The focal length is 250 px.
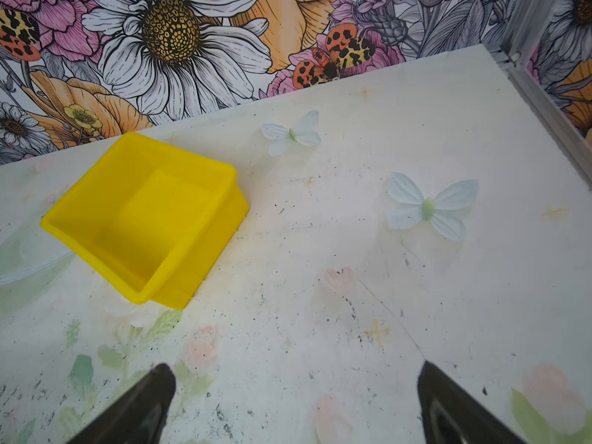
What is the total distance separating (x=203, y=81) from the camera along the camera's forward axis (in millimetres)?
491

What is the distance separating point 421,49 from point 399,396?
20.47 inches

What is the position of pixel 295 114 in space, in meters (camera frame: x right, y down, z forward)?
(-0.002, -0.178, 0.454)

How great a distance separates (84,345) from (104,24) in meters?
0.461

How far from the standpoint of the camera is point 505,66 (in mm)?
424

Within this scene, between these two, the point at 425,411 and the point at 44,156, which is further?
the point at 44,156

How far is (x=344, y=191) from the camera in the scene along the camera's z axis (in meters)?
0.348

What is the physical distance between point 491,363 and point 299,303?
0.188 meters

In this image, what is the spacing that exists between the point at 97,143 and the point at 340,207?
0.562 metres

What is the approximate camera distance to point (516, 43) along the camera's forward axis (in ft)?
1.423

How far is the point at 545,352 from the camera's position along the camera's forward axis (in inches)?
8.51

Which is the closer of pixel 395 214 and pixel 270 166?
pixel 395 214

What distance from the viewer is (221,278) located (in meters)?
0.322

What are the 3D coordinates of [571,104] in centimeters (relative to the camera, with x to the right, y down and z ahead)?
(40.7, -16.2, 37.9)

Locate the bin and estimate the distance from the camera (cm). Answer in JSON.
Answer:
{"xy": [195, 265], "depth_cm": 29.9}

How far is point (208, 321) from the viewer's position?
297mm

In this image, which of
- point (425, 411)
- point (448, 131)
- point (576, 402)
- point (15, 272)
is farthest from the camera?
point (15, 272)

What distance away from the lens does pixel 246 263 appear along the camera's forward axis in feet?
1.065
